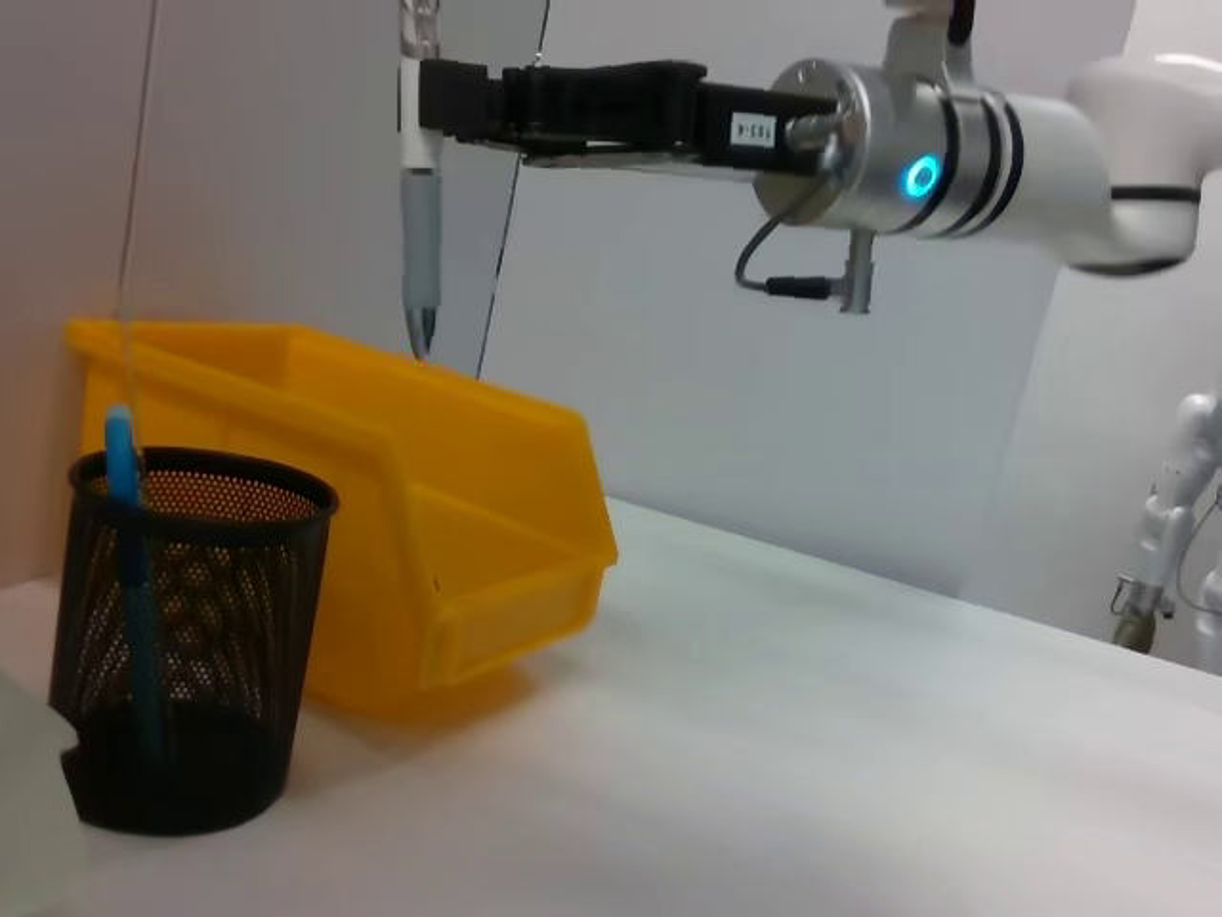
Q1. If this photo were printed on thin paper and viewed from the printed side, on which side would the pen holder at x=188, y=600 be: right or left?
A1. left

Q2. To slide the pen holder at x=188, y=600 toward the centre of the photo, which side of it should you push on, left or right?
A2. left

